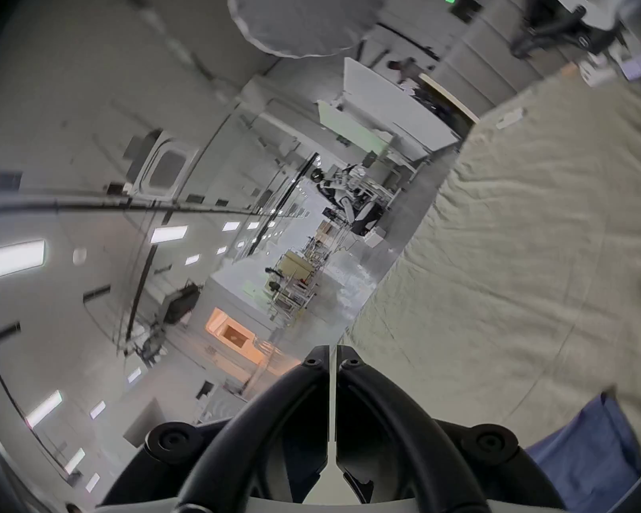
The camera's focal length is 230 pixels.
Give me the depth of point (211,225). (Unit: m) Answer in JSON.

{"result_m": 7.12}

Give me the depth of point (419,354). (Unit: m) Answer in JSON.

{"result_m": 0.46}

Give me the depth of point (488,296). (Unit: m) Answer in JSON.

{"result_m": 0.37}

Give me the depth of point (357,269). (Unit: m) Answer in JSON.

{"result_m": 3.49}

